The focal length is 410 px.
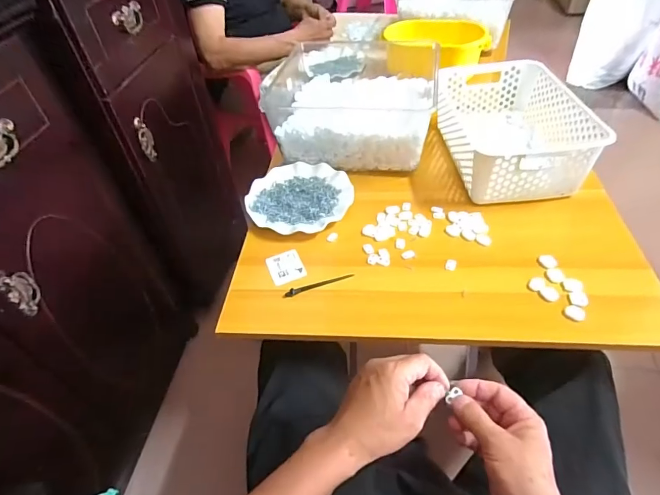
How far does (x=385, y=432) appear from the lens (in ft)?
1.224

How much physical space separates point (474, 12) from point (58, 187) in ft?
3.402

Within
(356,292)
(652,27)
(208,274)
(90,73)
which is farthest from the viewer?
(652,27)

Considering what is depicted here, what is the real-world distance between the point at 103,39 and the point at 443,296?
2.276 feet

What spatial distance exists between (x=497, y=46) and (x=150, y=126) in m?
0.896

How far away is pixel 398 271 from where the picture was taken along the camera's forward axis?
60.0cm

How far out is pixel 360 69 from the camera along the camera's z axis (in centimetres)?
104.9

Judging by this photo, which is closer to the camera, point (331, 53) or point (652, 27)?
point (331, 53)

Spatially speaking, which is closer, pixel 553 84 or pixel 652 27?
pixel 553 84

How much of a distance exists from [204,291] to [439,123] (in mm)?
745

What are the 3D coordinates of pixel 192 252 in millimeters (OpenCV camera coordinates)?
(-359, 13, 1060)

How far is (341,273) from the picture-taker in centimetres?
60.7

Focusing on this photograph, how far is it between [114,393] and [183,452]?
0.698 ft

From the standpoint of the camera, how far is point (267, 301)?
0.574 meters

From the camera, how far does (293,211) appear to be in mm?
693

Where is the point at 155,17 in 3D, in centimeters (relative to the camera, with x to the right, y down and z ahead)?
(-35.2, -46.4, 82.0)

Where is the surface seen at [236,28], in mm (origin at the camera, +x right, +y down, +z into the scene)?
(-270, -630, 1167)

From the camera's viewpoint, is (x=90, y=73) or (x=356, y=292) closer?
(x=356, y=292)

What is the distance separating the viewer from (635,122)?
179.2cm

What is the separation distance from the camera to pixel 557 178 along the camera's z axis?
2.079 feet

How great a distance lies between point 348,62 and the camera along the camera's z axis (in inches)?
42.95

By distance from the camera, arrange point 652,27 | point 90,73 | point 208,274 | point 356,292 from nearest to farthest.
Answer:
1. point 356,292
2. point 90,73
3. point 208,274
4. point 652,27

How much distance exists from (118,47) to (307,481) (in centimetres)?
76.2
